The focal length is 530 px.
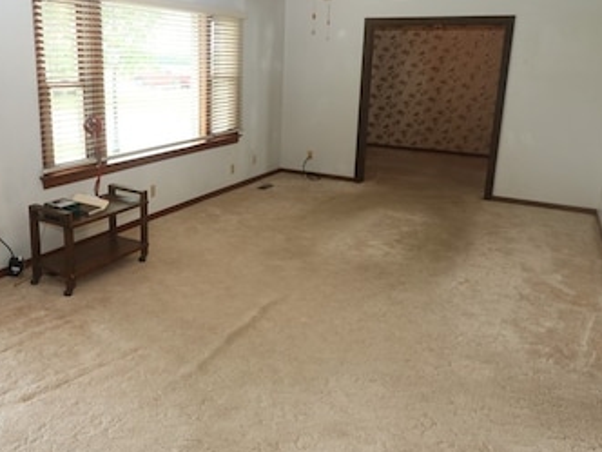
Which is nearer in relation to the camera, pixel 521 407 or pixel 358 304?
pixel 521 407

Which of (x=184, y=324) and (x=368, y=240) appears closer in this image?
(x=184, y=324)

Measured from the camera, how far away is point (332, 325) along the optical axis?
303cm

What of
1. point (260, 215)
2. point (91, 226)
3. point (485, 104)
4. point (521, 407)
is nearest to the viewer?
point (521, 407)

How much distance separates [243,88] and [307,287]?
2864 millimetres

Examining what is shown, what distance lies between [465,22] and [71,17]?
3908mm

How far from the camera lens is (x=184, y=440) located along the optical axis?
210 centimetres

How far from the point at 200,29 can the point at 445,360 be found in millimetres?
3528

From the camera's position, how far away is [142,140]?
4.31 metres

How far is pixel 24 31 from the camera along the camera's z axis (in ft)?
10.1

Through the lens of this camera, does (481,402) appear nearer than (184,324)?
Yes

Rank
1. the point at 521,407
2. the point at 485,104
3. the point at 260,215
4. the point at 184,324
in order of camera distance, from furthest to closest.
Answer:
the point at 485,104 → the point at 260,215 → the point at 184,324 → the point at 521,407

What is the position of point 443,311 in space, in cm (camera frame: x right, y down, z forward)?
(82, 49, 328)

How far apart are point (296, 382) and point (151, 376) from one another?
67 centimetres

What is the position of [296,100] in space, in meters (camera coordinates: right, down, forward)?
(-0.08, -1.53, 6.36)

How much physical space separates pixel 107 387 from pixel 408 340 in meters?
1.54

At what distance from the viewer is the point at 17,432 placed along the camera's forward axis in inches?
80.3

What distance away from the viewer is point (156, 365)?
2543mm

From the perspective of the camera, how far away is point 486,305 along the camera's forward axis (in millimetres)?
3381

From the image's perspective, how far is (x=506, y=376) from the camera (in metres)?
2.68

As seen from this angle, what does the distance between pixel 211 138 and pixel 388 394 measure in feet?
11.2

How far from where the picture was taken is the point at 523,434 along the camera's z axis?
2296 mm

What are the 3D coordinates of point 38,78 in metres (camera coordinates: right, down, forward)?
(-1.73, -0.97, 3.26)
